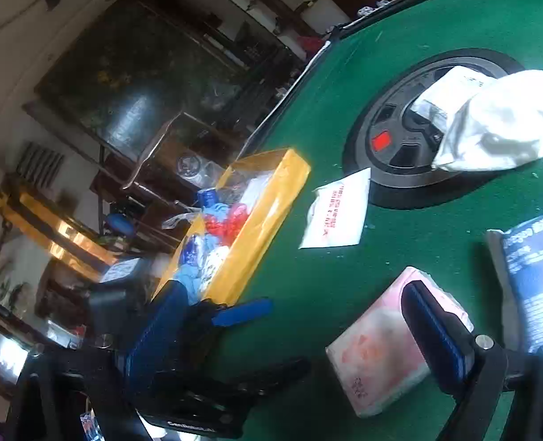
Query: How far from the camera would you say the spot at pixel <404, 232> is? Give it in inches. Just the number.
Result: 7.3
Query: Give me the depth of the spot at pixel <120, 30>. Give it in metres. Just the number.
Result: 2.415
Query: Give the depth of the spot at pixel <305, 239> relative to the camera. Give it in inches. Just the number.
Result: 11.0
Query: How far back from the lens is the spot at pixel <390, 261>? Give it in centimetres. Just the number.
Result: 18.2
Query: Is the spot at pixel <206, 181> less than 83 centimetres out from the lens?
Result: no
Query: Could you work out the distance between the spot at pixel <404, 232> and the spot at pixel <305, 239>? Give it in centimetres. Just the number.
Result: 11.3
